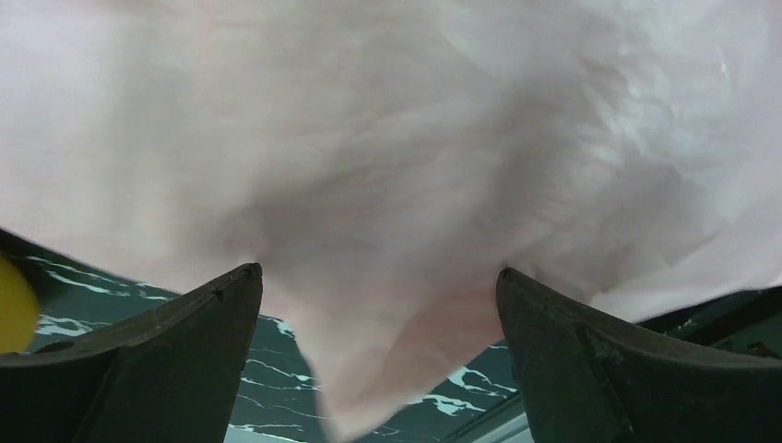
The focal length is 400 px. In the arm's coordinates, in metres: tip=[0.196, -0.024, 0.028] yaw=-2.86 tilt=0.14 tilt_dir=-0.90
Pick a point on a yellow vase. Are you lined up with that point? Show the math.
Yellow vase: at (20, 308)
Spot straight below the gripper: (379, 244)
Offset right in the image ≈ -0.155 m
Offset up in the image ≈ -0.029 m
Image right, in the arm's axes = (cos(yaw), sin(yaw)) = (cos(-2.86), sin(-2.86)) = (-0.961, -0.278)
Image up, in the arm's axes = (-sin(yaw), cos(yaw)) = (0.278, -0.961)
Move = offset right × image right + offset up × image up = -0.155 × (-0.961, -0.278) + (-0.029) × (0.278, -0.961) = (0.141, 0.071) m
Goal = tip + move = (0.196, -0.024) + (0.141, 0.071) = (0.337, 0.047) m
Length of the move = √(0.141² + 0.071²) = 0.158 m
Lined up (within 0.02 m)? 0.158 ≥ 0.02, so no
